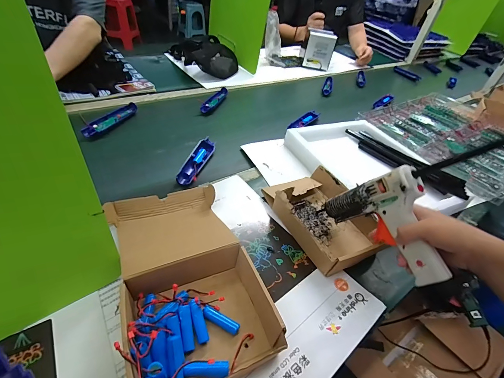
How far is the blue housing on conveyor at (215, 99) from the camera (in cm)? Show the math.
Edges: (201, 114), (226, 88)
Real size ≈ 11.5 cm
Size in the image = √((226 − 201)² + (114 − 88)²) = 36 px
Focal length ≈ 270 px
Depth = focal length × real size / size in the image = 270 × 11.5 / 36 = 86.2 cm
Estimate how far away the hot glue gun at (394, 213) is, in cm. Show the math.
Edges: (370, 179), (420, 287)
Real size ≈ 17.4 cm
Size in the image = √((420 − 370)² + (287 − 179)²) = 119 px
Depth = focal length × real size / size in the image = 270 × 17.4 / 119 = 39.5 cm
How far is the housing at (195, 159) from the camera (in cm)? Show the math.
Edges: (210, 140), (180, 186)
Real size ≈ 12.4 cm
Size in the image = √((210 − 180)² + (186 − 140)²) = 55 px
Depth = focal length × real size / size in the image = 270 × 12.4 / 55 = 60.9 cm
